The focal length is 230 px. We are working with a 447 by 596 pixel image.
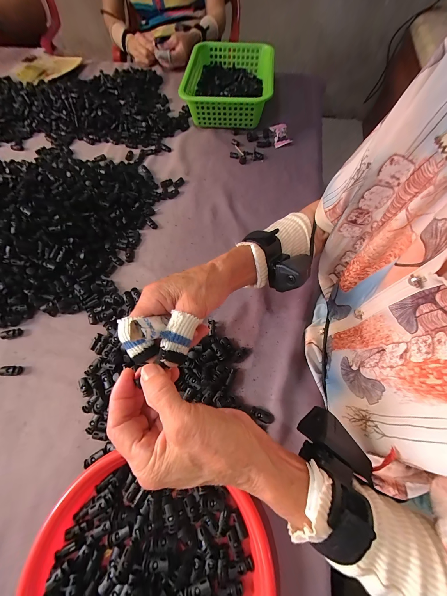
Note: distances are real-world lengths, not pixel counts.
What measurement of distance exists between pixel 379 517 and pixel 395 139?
311 mm

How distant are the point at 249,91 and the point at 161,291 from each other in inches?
26.46

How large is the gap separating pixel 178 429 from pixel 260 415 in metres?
0.206

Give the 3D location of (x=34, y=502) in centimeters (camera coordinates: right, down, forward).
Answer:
(-23.6, 25.4, 28.8)

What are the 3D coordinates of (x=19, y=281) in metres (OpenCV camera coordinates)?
(-0.341, -0.027, 0.387)

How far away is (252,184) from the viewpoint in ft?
1.731

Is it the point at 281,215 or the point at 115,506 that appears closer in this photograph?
the point at 115,506

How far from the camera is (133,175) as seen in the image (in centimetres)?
51.0

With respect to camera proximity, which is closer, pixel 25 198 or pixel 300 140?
pixel 25 198

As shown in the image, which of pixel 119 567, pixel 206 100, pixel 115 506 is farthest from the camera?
pixel 206 100

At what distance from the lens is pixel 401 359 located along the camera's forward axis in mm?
206

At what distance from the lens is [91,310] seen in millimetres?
386

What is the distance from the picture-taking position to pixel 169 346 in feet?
0.627

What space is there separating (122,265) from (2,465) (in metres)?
0.326

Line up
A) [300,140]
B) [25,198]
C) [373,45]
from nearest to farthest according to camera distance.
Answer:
[25,198] → [300,140] → [373,45]

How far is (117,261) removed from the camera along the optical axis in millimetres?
430

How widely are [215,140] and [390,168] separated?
505 millimetres

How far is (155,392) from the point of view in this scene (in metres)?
0.162

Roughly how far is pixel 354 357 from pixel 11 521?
45.6cm

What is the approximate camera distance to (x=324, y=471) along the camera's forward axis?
0.187 meters

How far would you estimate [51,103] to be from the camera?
0.600 m

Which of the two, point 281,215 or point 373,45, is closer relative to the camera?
point 281,215

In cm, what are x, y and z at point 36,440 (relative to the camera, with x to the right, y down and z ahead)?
(-25.3, 19.3, 31.3)
